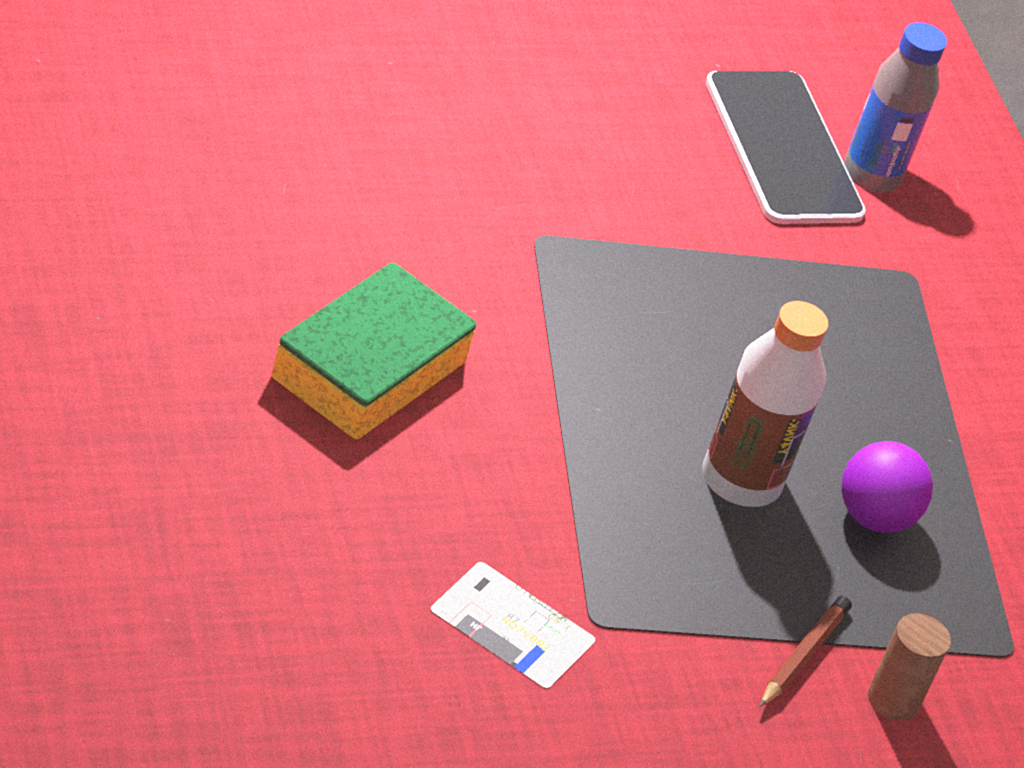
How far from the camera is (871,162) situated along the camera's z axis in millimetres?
2280

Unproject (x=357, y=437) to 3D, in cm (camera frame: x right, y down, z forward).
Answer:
(-9.5, 3.3, 200.8)

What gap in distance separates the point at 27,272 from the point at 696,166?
49.1cm

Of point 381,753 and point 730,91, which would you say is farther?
point 730,91

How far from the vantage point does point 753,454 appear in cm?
201.2

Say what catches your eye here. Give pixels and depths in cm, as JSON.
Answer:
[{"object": "sponge", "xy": [373, 350], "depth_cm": 201.9}, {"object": "cylinder", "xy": [909, 666], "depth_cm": 191.3}]

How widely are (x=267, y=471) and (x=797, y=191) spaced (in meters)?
0.486

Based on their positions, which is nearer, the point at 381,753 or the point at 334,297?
the point at 381,753

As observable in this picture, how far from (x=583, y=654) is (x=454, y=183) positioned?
41.1 centimetres

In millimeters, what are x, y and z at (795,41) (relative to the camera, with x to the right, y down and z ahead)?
(208, -251, 2401)

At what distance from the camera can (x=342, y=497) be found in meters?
1.974

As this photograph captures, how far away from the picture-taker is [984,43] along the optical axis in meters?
3.672

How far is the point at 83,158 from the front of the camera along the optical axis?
2.139 m

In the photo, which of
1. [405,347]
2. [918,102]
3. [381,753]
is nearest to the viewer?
[381,753]

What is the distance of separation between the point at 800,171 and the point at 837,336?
15.8 cm

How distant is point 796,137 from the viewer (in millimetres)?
2307

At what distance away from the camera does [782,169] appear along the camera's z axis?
2.278 m

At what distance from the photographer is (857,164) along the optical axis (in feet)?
7.508
